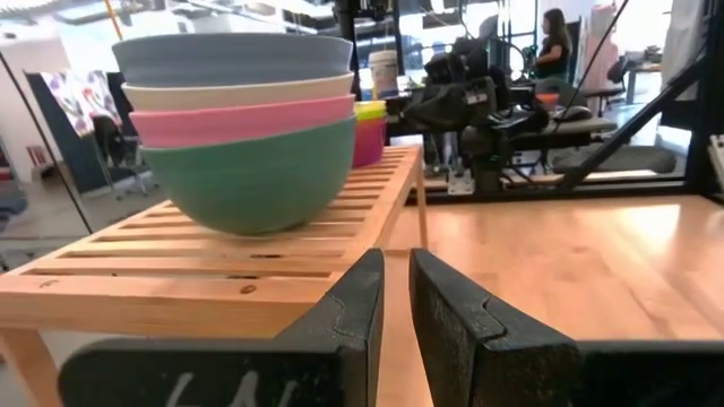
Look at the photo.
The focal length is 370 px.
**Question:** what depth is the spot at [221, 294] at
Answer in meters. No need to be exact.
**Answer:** 0.19 m

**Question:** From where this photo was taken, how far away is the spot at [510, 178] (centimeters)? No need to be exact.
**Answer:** 78 cm

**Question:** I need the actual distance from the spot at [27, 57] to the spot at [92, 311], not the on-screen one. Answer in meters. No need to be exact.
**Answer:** 5.66 m

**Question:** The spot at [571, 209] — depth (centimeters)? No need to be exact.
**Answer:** 66 cm

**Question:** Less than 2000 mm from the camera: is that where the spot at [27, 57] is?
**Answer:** no

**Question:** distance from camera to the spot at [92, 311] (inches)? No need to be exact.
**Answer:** 8 in

